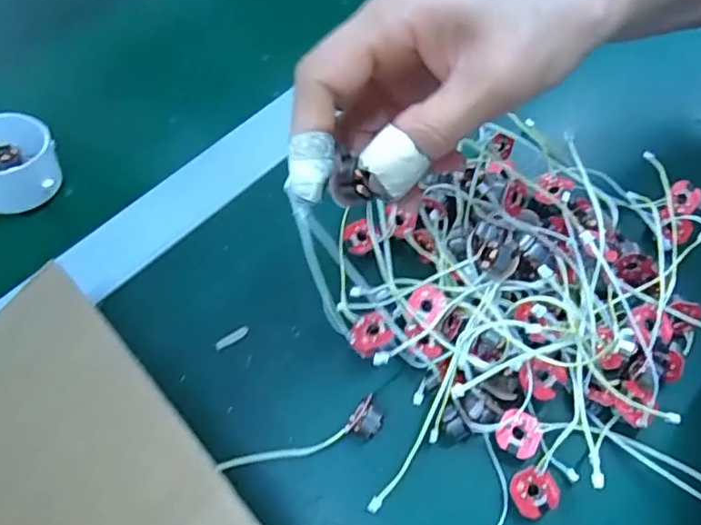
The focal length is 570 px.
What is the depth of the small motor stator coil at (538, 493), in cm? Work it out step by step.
Edge pixels: (520, 470), (547, 512)
True size ≈ 2.2 cm
Apparent size = √((547 - 520)² + (512 - 470)²) = 50 px
Depth = focal length · true size / apparent size = 570 · 2.2 / 50 = 25.1 cm
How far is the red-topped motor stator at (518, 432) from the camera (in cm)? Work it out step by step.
Edge pixels: (498, 423), (540, 445)
True size ≈ 2.2 cm
Apparent size = √((540 - 498)² + (445 - 423)²) = 47 px
Depth = focal length · true size / apparent size = 570 · 2.2 / 47 = 26.7 cm
